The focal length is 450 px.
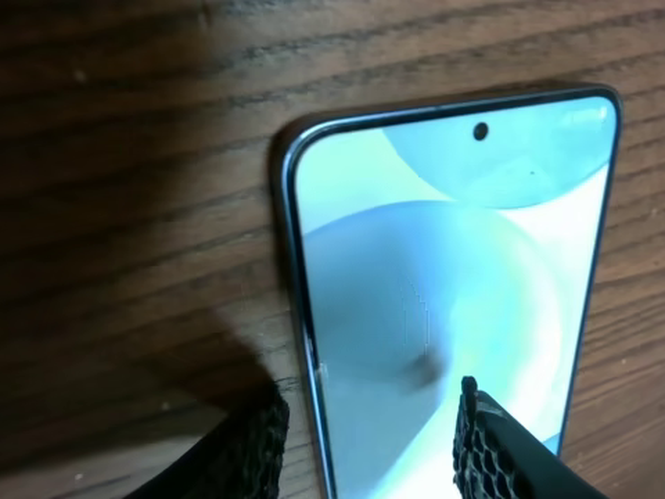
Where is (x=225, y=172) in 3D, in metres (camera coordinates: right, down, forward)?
(-0.018, -0.013, 0.077)

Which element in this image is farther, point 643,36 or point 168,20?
point 643,36

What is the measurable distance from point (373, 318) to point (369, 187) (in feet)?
0.087

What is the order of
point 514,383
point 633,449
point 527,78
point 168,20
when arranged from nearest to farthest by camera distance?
point 168,20
point 527,78
point 514,383
point 633,449

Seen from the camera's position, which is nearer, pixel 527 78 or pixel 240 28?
pixel 240 28

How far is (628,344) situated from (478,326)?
0.268ft

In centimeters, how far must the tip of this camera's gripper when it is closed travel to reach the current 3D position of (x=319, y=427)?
1.1

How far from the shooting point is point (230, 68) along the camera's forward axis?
0.233 feet

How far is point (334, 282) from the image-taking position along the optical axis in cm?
8.2

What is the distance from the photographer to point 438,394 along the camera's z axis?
0.340 ft

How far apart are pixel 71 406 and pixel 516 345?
9.3 centimetres

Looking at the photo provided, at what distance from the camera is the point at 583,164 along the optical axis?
0.091 meters

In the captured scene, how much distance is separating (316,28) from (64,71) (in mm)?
37

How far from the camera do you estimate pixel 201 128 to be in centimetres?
7.3

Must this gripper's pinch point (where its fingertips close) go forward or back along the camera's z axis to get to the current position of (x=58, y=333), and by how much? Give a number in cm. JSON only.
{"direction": "back", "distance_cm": 1.8}

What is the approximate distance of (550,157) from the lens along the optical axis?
0.287ft

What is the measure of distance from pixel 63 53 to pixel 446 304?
7.7 centimetres

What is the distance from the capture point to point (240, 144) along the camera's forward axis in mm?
76

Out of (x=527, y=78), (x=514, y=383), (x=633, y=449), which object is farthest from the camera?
(x=633, y=449)

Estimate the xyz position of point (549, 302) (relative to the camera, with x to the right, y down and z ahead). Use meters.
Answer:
(0.053, 0.013, 0.104)

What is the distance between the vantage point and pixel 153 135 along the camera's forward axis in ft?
0.232

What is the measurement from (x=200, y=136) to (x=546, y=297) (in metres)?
0.083

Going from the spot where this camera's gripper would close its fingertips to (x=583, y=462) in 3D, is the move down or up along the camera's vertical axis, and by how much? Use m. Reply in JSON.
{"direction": "down", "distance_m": 0.048}

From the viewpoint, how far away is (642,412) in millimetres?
166

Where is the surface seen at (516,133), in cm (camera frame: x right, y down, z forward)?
(3.5, -2.2, 8.3)

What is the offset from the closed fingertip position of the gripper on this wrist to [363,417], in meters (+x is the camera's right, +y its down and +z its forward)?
(-0.001, 0.003, 0.004)
